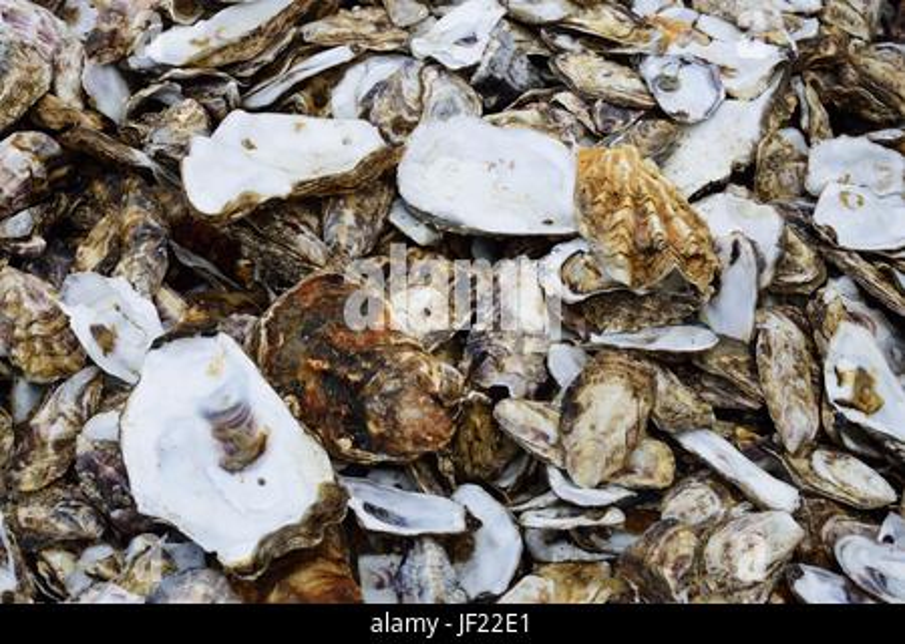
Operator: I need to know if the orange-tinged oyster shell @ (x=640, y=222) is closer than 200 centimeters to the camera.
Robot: Yep.
